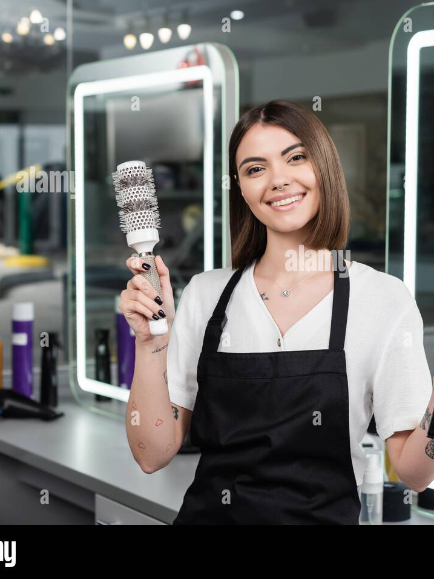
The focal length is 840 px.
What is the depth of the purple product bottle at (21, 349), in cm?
239.5
